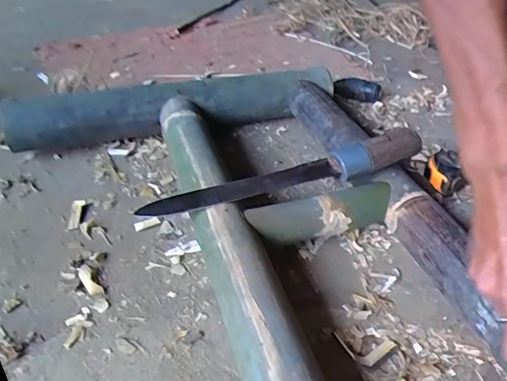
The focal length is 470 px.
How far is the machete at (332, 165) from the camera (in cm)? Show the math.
Edge pixels: (145, 216), (419, 134)
True size ~ 30.7 cm
Size in pixels = sqrt((419 - 145)**2 + (216 - 134)**2) = 286 px
Depth = focal length * true size / size in pixels = 470 * 30.7 / 286 = 50.5 cm
